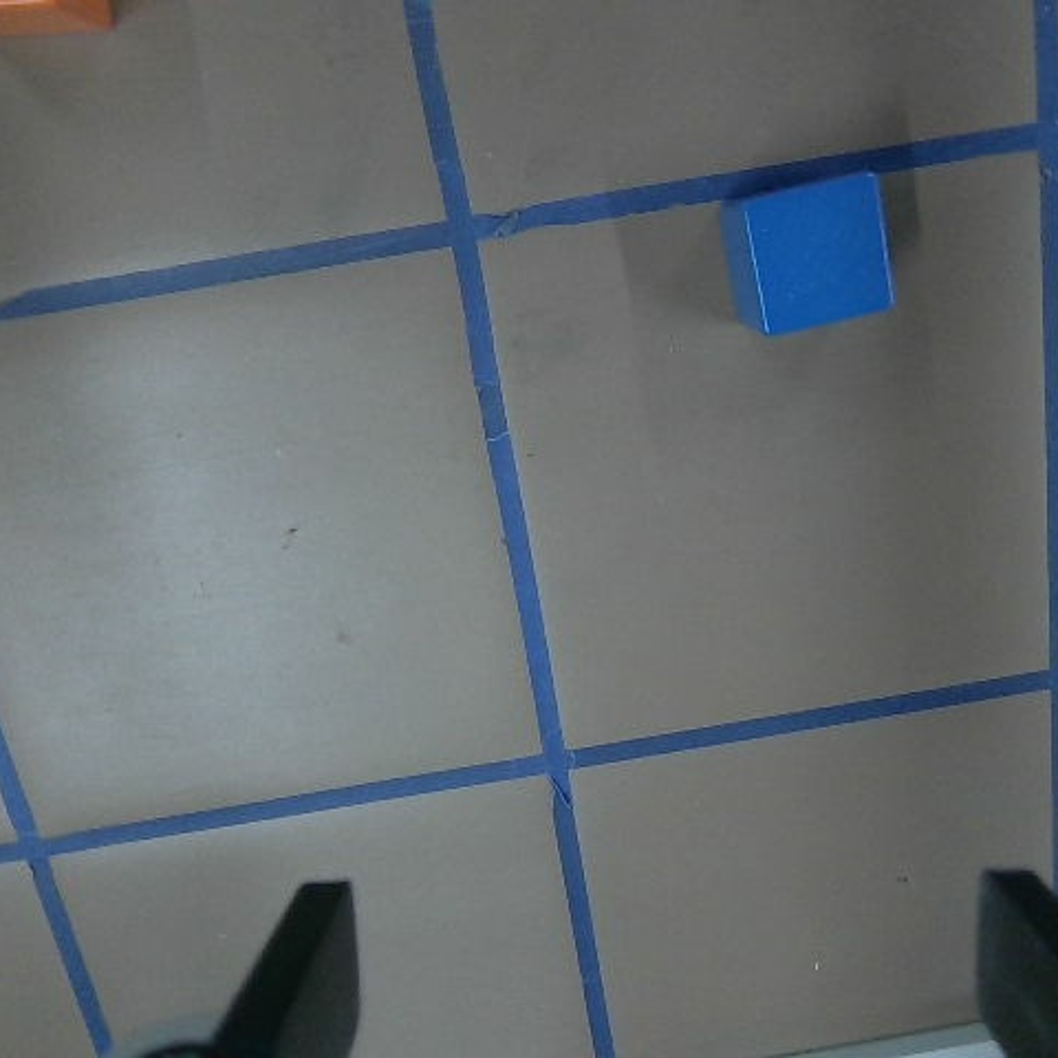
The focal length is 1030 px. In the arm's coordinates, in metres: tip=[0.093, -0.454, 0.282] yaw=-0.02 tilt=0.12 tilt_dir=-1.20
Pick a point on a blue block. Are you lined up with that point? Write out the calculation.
Blue block: at (807, 247)
Spot straight below the gripper: (581, 515)
Offset right in the image ≈ 0.082 m
Offset up in the image ≈ 0.108 m
Image right, in the arm's axes = (cos(yaw), sin(yaw)) = (cos(-0.02), sin(-0.02)) = (1.000, -0.020)
Image up, in the arm's axes = (-sin(yaw), cos(yaw)) = (0.020, 1.000)
Move = offset right × image right + offset up × image up = 0.082 × (1.000, -0.020) + 0.108 × (0.020, 1.000) = (0.084, 0.106) m
New position = tip + move = (0.093, -0.454) + (0.084, 0.106) = (0.177, -0.348) m
Distance to move = √(0.084² + 0.106²) = 0.135 m
Lined up (within 0.02 m)? 0.135 ≥ 0.02, so no
